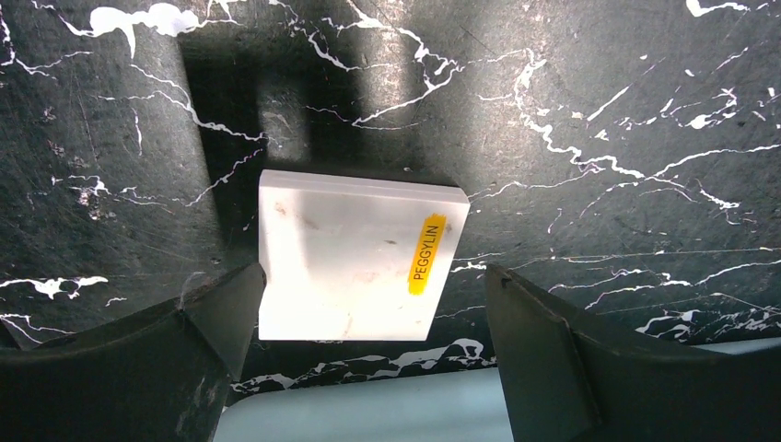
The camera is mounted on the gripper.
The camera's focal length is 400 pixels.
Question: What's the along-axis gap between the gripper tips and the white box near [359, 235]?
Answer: 10mm

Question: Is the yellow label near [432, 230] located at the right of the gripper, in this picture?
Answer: yep

